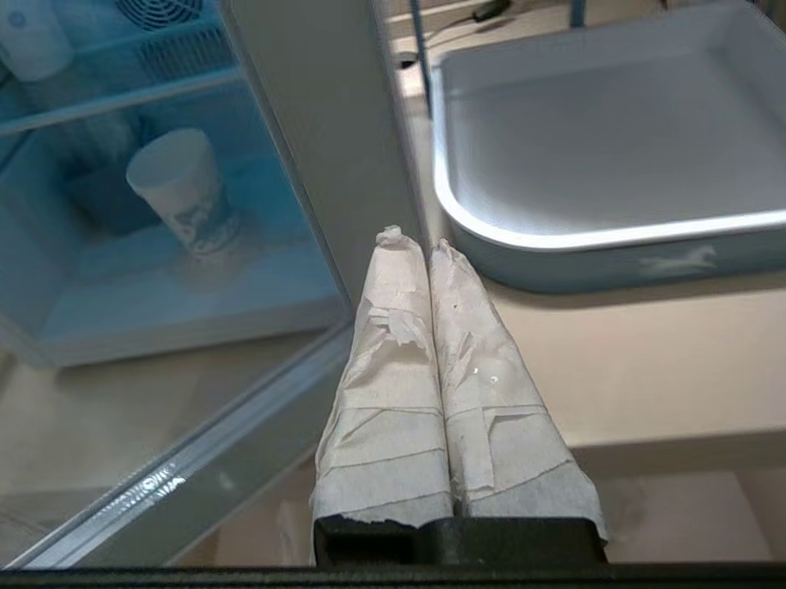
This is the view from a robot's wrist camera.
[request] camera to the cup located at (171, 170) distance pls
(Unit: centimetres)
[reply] Close to 43.6 centimetres.
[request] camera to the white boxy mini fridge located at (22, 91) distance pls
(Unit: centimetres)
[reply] Close to 48.1 centimetres.
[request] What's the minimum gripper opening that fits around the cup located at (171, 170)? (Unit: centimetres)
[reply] The cup located at (171, 170): about 6.2 centimetres.
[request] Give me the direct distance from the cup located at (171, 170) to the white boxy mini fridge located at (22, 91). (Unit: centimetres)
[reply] Roughly 18.1 centimetres.
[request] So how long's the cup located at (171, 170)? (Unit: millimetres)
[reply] I'd say 106 millimetres.
